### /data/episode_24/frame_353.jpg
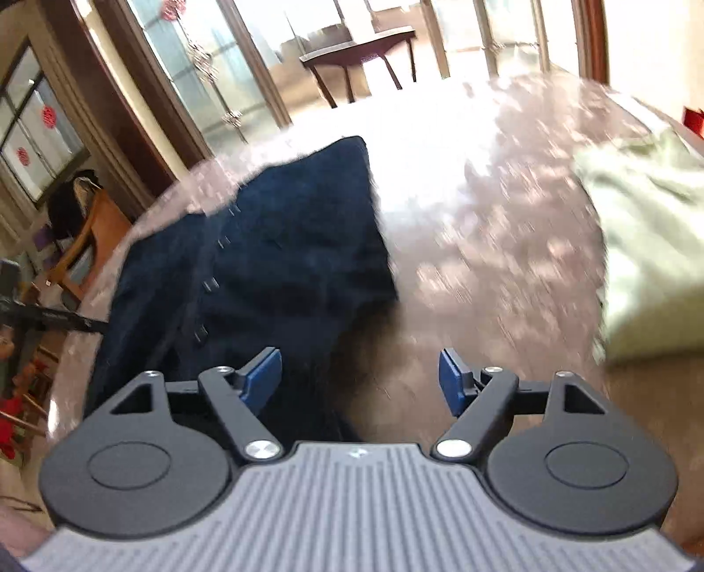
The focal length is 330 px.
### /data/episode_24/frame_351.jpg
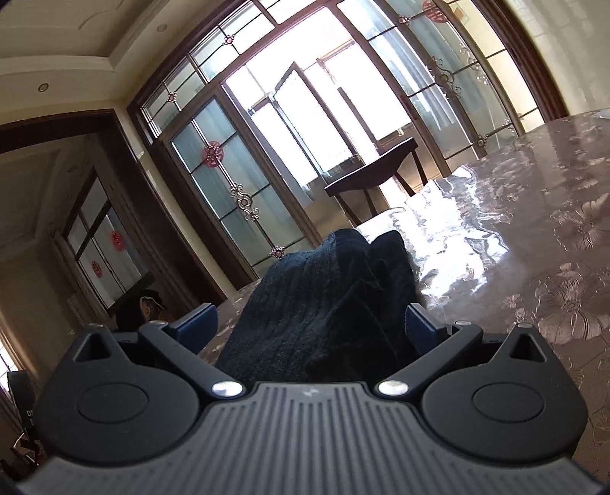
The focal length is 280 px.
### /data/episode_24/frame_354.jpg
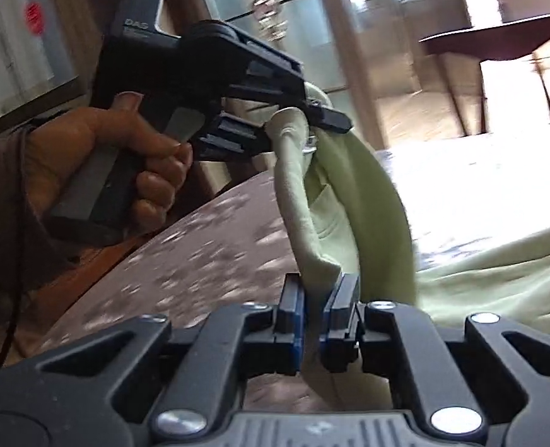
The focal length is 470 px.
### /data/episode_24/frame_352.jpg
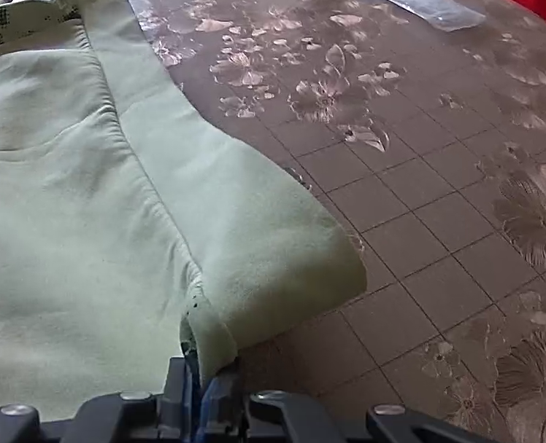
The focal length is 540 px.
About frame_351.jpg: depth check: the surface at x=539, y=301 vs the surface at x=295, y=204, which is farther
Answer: The surface at x=295, y=204
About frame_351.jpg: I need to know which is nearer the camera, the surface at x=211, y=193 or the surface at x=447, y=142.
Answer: The surface at x=447, y=142
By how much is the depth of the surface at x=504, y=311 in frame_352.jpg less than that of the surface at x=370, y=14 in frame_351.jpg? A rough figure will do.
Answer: 61 in
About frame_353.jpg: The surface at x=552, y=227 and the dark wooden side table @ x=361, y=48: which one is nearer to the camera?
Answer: The surface at x=552, y=227
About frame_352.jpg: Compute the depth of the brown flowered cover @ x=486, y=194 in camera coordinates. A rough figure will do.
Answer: 11 in
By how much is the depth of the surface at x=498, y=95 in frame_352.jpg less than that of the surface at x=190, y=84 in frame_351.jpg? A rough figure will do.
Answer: 81 in
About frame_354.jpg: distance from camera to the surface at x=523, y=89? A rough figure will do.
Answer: 110 in
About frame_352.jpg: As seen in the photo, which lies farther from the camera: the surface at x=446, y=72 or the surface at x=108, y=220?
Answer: The surface at x=446, y=72
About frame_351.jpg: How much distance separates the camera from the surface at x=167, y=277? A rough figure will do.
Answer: 112 in
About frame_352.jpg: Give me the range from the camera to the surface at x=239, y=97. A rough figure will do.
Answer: 14 in
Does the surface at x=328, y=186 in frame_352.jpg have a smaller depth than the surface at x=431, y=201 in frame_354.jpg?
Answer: Yes
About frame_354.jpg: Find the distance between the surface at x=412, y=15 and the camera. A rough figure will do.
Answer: 129 in
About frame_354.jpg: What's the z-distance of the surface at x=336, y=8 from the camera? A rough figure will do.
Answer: 91 in
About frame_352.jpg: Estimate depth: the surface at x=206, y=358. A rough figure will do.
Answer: 5 in
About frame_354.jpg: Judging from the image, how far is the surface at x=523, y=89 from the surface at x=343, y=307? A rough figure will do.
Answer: 130 in
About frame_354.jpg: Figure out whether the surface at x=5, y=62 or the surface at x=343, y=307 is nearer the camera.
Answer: The surface at x=343, y=307
